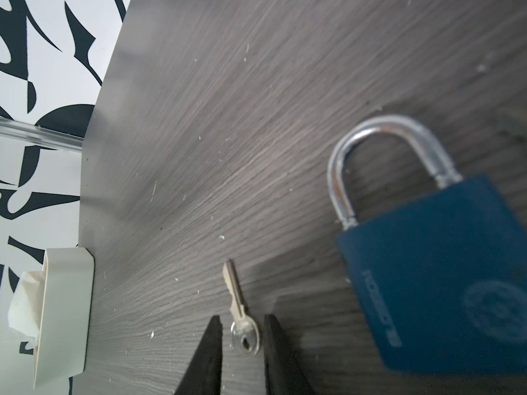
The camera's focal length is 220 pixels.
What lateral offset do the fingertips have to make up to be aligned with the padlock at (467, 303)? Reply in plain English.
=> Roughly 4.8 centimeters to the right.
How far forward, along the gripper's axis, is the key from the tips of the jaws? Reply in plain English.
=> About 0.8 centimeters, forward only.
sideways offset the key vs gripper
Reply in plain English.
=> 0.2 centimeters to the right to line up with the key.
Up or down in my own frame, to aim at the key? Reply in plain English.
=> It's down.
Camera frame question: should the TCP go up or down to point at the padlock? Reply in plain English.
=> The answer is up.
